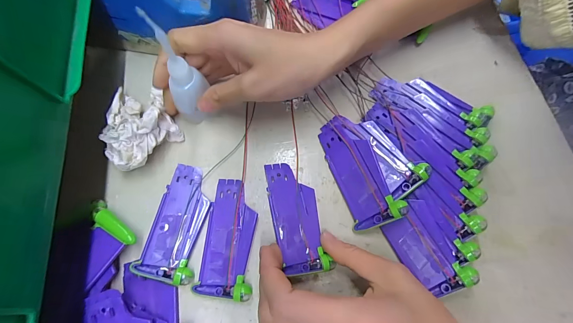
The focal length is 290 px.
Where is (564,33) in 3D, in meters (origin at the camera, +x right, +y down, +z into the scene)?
(0.228, -0.105, 0.238)

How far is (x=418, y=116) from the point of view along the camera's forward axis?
0.252m

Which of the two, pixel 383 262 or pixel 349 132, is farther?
pixel 349 132

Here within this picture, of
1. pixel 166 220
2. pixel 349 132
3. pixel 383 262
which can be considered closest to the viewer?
pixel 383 262

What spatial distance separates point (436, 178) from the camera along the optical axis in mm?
230

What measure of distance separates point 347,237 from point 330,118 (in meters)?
0.105

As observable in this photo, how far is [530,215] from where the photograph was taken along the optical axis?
23.3cm

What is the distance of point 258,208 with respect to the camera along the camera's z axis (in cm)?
24.1

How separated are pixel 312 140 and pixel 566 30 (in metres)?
0.223

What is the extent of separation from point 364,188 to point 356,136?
0.047 m

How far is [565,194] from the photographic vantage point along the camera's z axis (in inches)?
9.28

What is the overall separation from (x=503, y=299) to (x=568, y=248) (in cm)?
6.8

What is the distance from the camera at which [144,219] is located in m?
0.236

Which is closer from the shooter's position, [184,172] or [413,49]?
[184,172]

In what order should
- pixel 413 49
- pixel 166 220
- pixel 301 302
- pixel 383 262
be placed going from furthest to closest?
pixel 413 49
pixel 166 220
pixel 383 262
pixel 301 302

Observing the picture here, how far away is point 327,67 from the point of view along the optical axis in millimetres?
218

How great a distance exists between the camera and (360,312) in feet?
0.510

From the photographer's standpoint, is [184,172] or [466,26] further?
[466,26]

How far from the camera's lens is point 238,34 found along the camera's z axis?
0.206 meters

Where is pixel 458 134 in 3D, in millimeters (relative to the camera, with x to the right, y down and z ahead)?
(144, -23, 244)

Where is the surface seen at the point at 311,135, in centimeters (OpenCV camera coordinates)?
(2.3, -2.3, 26.2)

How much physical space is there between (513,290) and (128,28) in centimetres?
38.9

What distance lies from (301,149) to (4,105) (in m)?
0.243
